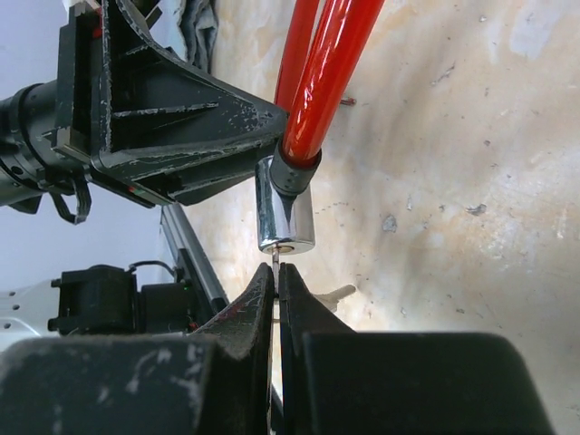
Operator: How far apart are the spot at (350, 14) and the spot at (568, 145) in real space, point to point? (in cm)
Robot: Around 7.3 centimeters.
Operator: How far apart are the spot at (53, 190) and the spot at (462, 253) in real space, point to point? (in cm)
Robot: Around 21.2 centimeters.
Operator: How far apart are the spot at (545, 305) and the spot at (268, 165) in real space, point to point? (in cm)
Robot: Around 10.7 centimeters.
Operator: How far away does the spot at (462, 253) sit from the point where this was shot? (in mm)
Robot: Around 129 millimeters.
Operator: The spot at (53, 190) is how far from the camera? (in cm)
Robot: Around 20.1 centimeters.
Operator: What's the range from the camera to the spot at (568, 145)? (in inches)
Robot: Around 3.9 inches.
